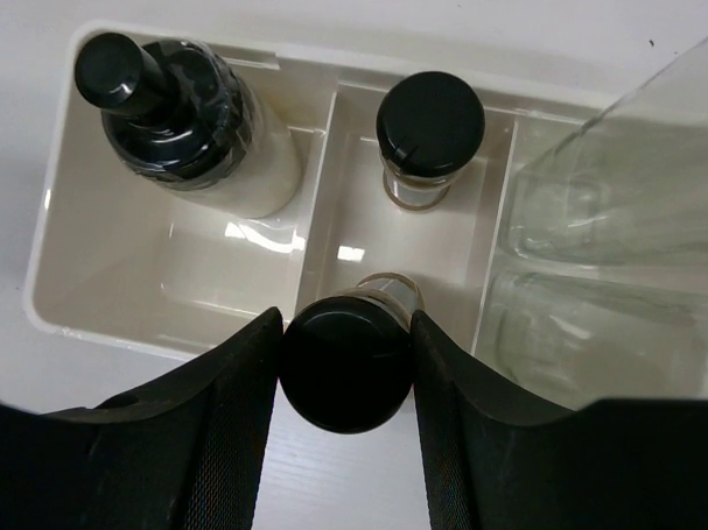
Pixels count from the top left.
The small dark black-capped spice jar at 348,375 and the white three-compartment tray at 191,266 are 19.3 cm apart.
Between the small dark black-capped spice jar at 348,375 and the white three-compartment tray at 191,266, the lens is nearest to the small dark black-capped spice jar.
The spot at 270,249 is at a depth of 28.7 cm.
